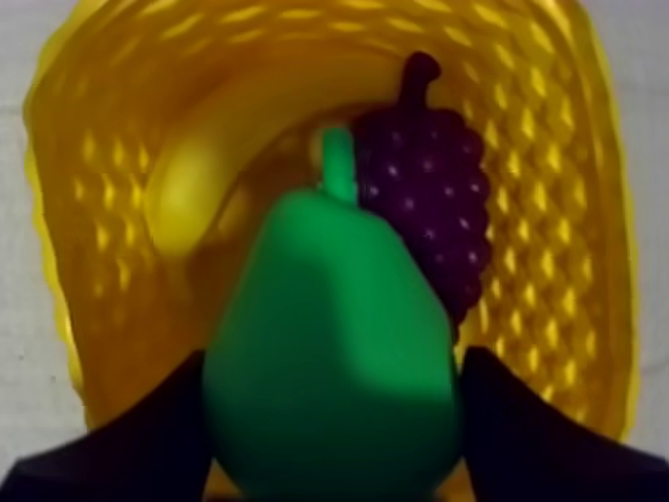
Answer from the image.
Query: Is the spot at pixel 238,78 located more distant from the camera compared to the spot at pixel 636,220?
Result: nope
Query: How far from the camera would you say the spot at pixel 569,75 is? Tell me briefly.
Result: Estimated at 165 millimeters.
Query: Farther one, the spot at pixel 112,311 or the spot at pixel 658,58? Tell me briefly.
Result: The spot at pixel 658,58, by depth.
